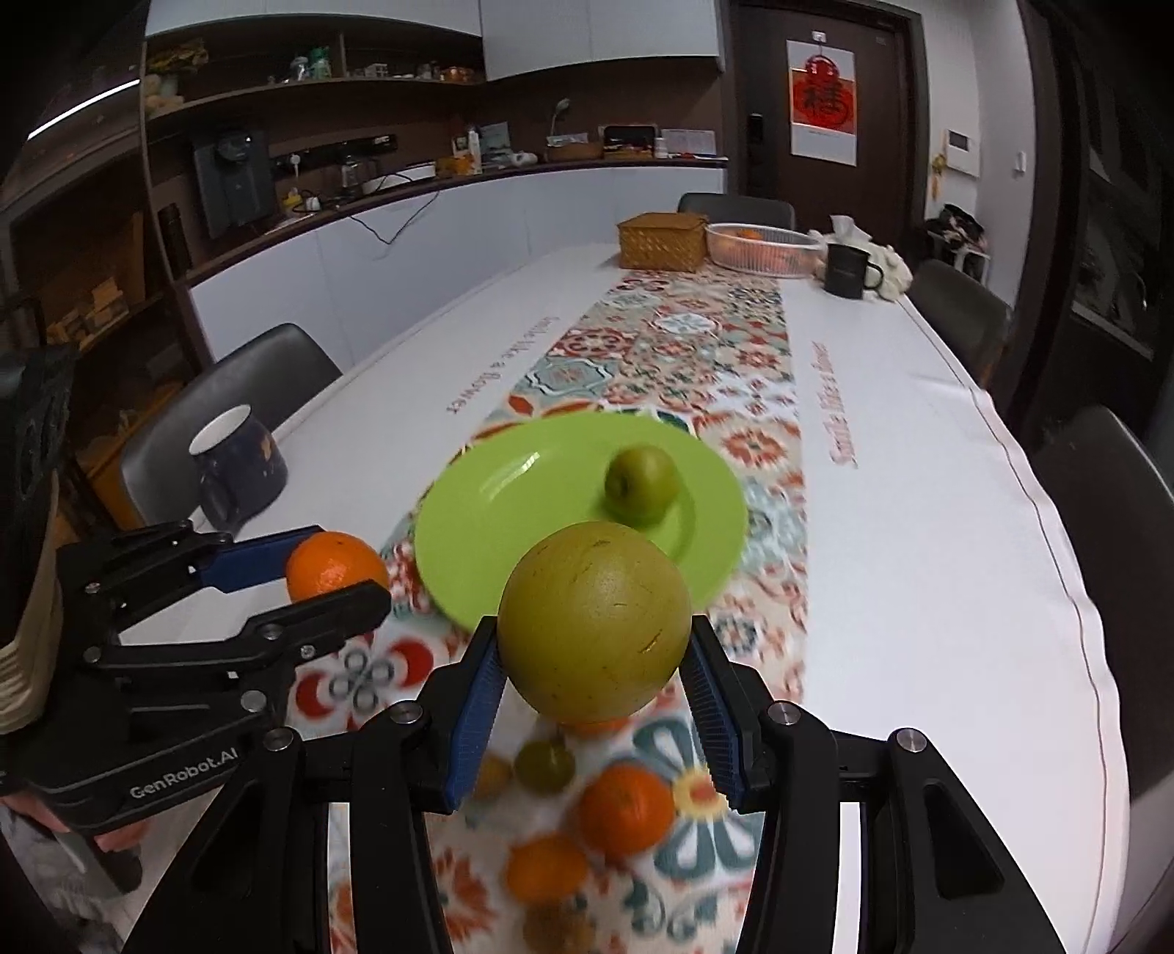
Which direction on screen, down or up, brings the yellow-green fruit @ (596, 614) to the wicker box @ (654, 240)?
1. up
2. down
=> 1
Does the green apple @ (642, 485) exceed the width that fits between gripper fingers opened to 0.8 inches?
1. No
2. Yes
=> 2
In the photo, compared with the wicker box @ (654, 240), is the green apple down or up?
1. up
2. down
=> 2
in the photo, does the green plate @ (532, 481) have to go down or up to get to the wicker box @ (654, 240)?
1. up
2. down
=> 1
